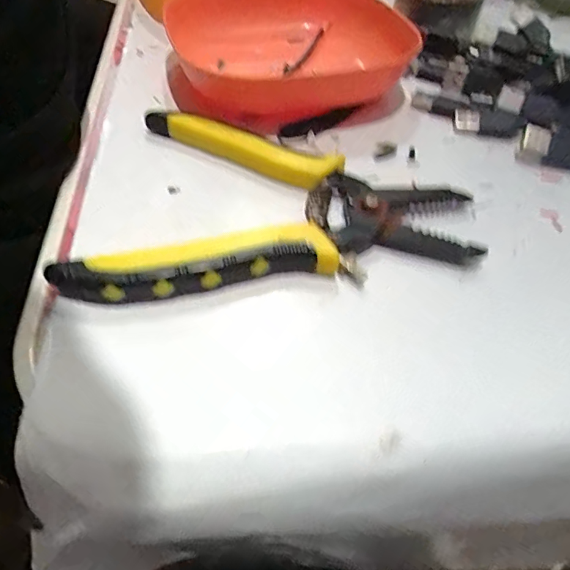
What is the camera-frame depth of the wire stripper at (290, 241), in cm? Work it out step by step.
Opposite edges: (59, 292), (486, 250)
True size parallel to the image plane: about 19.1 cm
Apparent size = sqrt((486 - 59)^2 + (292 - 250)^2) = 429 px
Focal length: about 470 px
Distance from the camera = focal length * true size / apparent size = 470 * 19.1 / 429 = 20.9 cm
